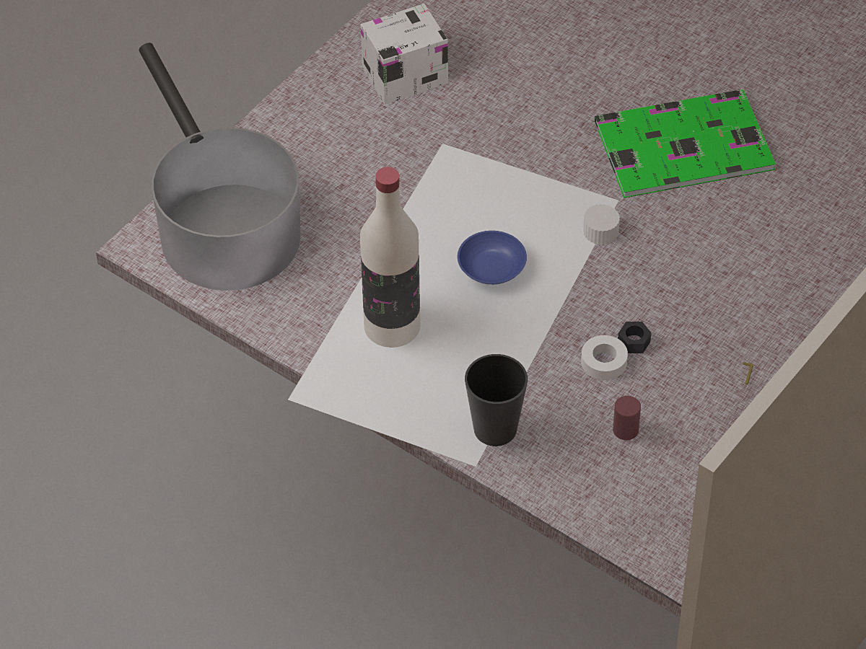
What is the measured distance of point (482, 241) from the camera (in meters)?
3.595

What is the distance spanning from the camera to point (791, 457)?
10.585ft

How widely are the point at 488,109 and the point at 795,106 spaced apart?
1.458 ft

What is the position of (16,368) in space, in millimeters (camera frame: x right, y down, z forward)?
(-716, 76, 4485)

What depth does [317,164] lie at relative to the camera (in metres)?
3.707

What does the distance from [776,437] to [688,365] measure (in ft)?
1.193

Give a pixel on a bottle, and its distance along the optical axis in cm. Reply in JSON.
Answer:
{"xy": [390, 267], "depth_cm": 336.7}

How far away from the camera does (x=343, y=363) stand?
3480 mm

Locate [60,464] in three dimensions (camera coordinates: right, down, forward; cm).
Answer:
(-62.3, 23.3, 435.7)

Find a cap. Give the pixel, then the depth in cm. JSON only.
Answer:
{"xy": [601, 224], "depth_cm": 359.3}

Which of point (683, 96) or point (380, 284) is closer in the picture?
point (380, 284)

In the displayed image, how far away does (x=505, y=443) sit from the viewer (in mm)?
3393

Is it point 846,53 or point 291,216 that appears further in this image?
point 846,53

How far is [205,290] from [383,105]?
421 mm

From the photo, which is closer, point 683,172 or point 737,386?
point 737,386

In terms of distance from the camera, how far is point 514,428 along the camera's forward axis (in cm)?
337.5

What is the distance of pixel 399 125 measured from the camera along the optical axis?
3753mm

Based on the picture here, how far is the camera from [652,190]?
12.027 feet

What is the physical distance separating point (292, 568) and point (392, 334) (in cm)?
85.8
